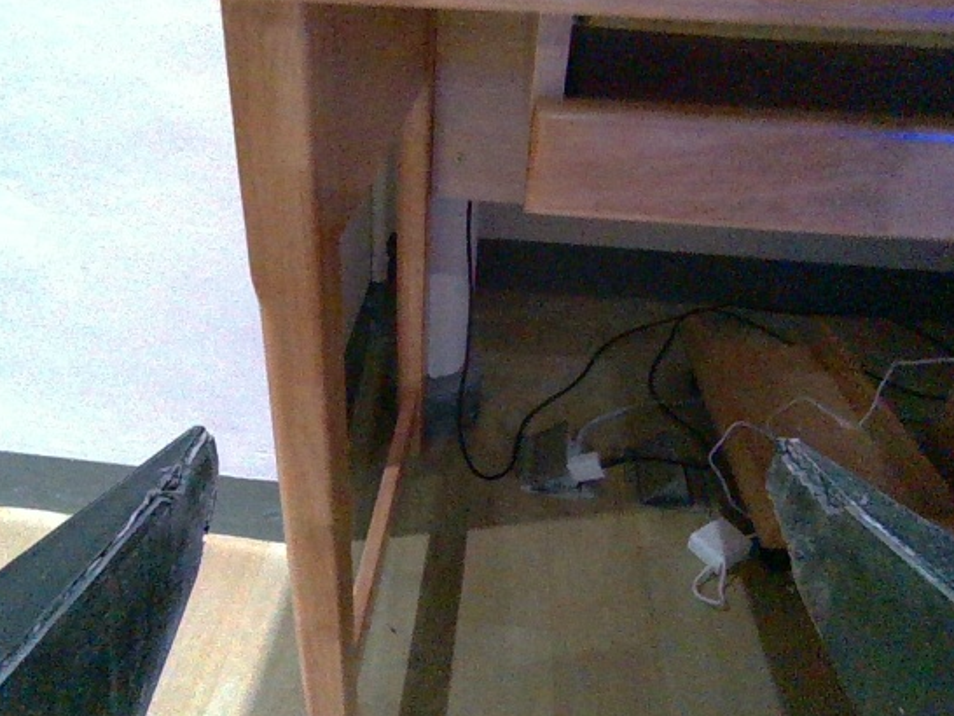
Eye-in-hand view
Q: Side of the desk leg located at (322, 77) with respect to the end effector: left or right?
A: left
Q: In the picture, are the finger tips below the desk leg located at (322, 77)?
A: yes
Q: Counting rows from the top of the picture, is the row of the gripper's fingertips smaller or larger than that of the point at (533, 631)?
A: smaller
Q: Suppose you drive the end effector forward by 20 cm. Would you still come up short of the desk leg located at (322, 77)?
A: yes
